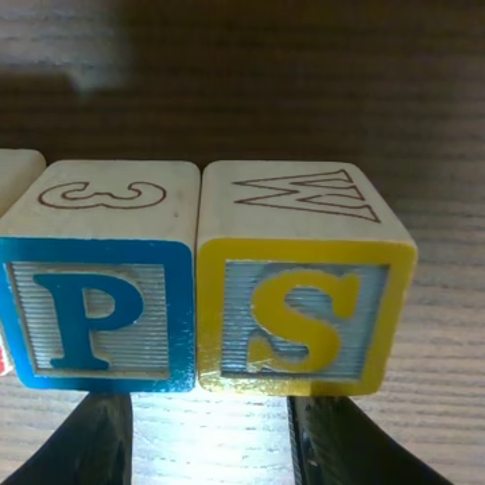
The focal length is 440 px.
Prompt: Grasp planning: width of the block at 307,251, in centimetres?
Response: 3.0 centimetres

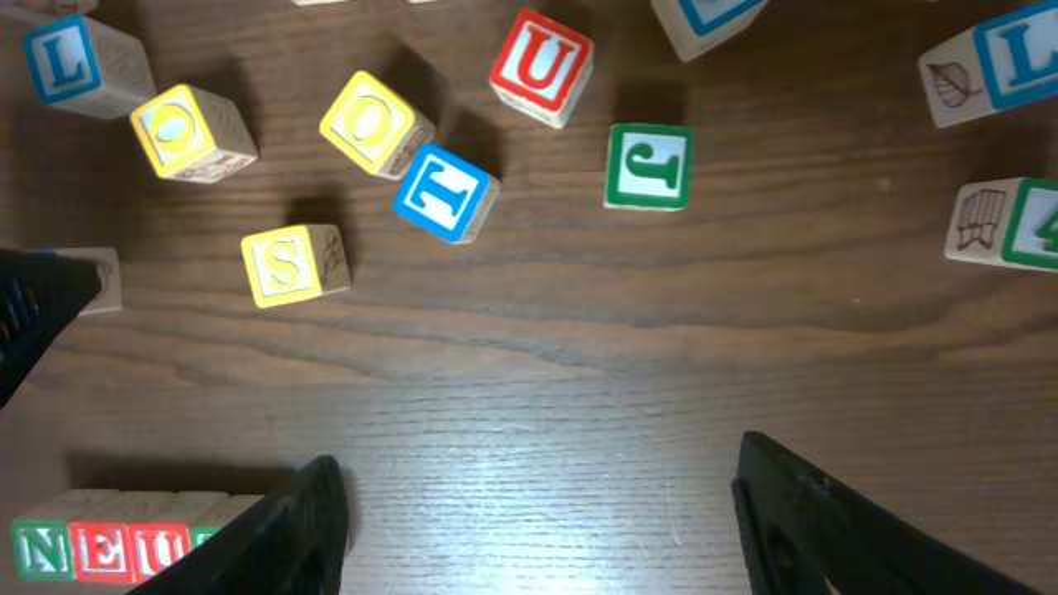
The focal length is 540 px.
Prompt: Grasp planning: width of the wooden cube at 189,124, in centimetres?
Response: 4.1 centimetres

